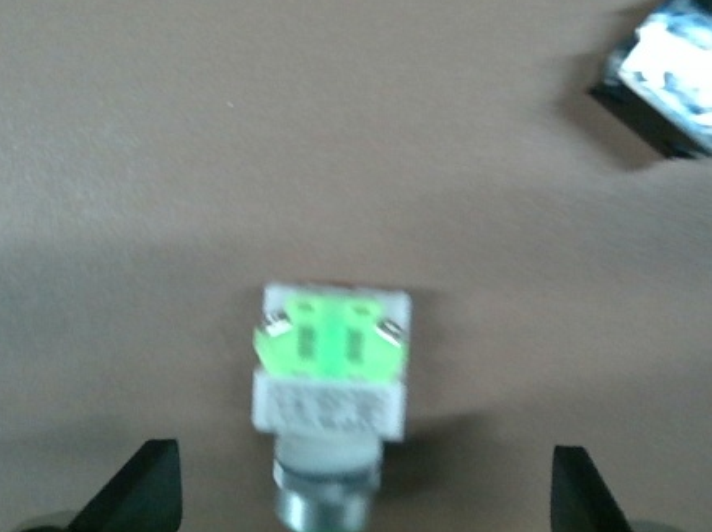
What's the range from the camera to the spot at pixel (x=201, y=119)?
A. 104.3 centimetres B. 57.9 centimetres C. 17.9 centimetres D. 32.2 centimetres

C. 17.9 centimetres

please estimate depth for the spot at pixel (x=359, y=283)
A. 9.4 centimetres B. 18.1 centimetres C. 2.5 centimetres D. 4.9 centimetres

B. 18.1 centimetres

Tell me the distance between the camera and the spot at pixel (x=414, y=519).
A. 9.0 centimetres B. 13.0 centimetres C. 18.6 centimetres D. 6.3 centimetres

C. 18.6 centimetres

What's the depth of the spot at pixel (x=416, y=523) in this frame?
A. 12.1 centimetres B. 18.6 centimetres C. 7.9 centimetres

B. 18.6 centimetres

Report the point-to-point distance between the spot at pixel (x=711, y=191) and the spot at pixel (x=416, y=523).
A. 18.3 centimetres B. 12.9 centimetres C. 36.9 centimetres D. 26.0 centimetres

B. 12.9 centimetres

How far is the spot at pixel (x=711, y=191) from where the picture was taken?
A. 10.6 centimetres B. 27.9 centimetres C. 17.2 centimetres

C. 17.2 centimetres

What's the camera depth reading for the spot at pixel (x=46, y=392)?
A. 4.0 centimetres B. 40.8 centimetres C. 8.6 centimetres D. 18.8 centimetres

D. 18.8 centimetres

